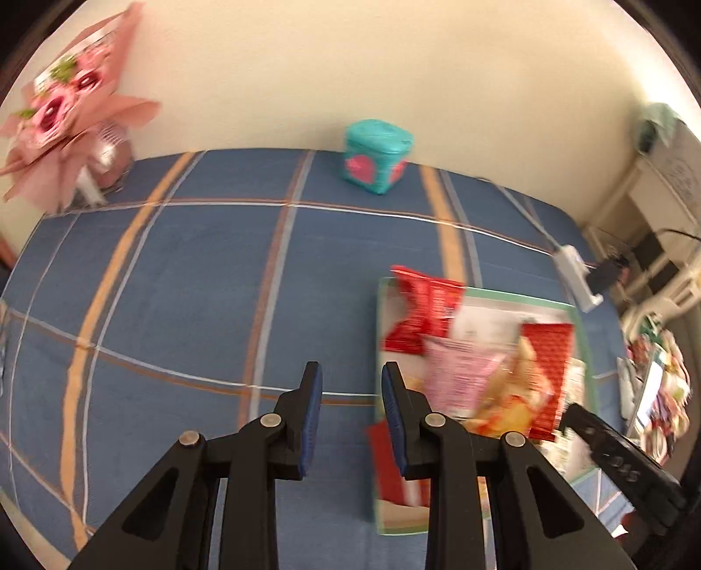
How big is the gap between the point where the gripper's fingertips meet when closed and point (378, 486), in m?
0.101

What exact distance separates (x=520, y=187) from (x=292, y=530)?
657 millimetres

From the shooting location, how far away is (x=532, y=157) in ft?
1.250

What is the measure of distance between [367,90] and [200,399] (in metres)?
0.457

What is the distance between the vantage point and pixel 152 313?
0.766 feet

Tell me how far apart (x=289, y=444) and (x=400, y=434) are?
0.033 m

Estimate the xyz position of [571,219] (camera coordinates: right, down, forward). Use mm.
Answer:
(538, -198, 465)

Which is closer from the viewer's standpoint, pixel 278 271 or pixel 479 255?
pixel 278 271

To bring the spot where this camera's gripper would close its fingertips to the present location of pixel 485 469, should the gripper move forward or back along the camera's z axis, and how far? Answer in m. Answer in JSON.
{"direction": "back", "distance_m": 0.071}

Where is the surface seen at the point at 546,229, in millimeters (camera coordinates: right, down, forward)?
(387, -142, 410)

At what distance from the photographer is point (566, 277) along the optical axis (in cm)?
35.0

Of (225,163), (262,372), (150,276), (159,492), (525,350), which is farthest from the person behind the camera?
(225,163)

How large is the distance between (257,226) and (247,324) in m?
0.126

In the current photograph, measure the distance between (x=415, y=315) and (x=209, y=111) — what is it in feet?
1.496

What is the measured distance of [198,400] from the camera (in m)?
0.204

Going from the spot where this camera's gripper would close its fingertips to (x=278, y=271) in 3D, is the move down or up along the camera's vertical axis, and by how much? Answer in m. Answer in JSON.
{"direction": "up", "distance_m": 0.067}

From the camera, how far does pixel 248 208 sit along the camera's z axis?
0.318 m

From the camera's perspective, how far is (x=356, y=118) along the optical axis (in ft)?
1.190

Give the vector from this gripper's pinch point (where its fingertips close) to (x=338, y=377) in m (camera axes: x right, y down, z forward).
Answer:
(-0.009, 0.033, 0.105)

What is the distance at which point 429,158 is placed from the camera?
42.1 centimetres

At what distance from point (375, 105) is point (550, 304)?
15.30 inches

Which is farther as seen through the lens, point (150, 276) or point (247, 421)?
point (150, 276)

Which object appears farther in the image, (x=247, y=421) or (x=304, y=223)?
(x=304, y=223)

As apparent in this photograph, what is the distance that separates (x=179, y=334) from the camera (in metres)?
0.230

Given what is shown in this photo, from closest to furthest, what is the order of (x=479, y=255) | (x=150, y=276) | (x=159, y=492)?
(x=159, y=492)
(x=150, y=276)
(x=479, y=255)

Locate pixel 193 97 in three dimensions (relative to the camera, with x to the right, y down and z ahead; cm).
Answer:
(-26.1, -34.1, 29.7)

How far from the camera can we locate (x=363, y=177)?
35.2cm
